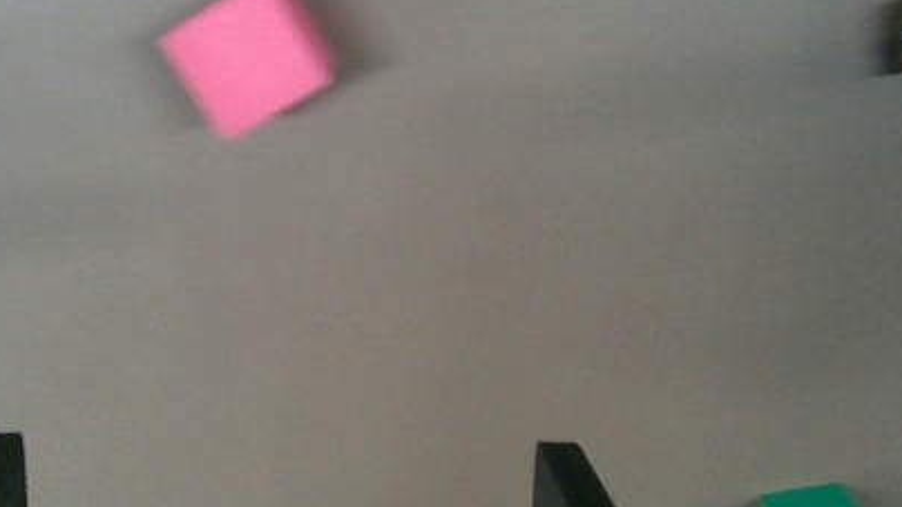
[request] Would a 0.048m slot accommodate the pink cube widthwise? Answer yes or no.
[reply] no
